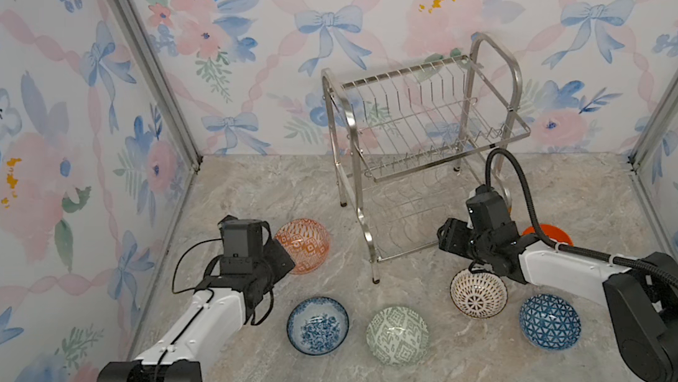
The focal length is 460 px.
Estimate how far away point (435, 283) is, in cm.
100.1
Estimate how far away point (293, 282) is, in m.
1.00
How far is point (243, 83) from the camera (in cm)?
108.5
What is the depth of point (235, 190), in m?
1.16
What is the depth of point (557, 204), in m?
1.13
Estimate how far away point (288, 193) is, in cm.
115.3
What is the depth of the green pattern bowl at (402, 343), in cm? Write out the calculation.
Real span ≈ 11.5 cm
Edges: (381, 365), (424, 321)
Apparent span = √((424 - 381)² + (365 - 321)²) = 62 px
Depth = focal length · real span / apparent span = 460 · 11.5 / 62 = 85.3 cm
